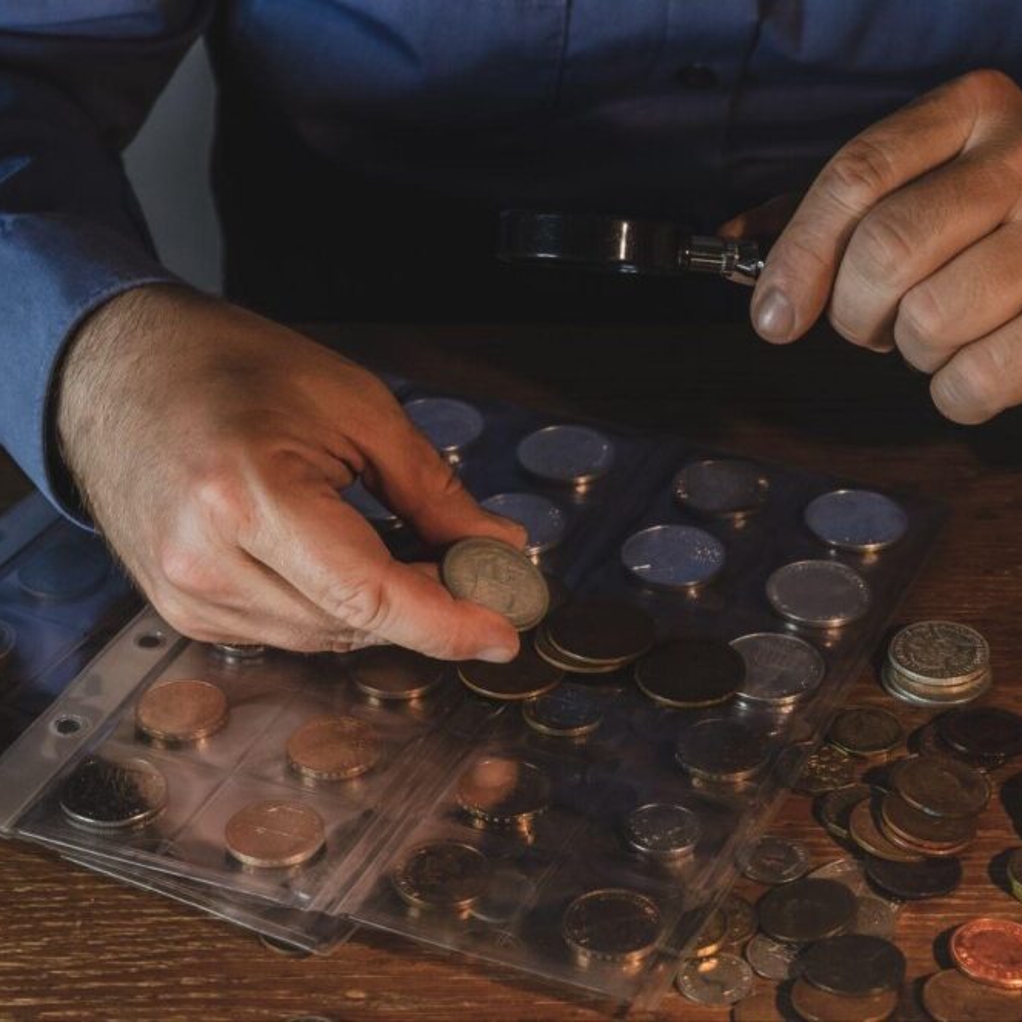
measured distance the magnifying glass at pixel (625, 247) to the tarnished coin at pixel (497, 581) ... 0.12 meters
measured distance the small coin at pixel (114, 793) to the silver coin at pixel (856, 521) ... 0.27 meters
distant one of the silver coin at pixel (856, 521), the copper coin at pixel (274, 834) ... the silver coin
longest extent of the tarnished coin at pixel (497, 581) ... 0.04 meters
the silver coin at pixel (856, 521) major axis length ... 0.03 meters
